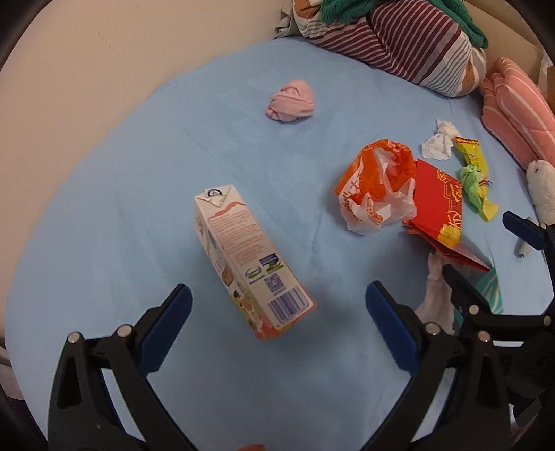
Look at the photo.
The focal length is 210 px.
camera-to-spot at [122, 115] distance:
33.5 centimetres
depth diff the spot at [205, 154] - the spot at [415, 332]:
18.9 centimetres
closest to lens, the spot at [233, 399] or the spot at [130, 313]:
the spot at [233, 399]
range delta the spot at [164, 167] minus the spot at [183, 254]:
5.1 centimetres
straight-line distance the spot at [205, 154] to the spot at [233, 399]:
27.7 centimetres
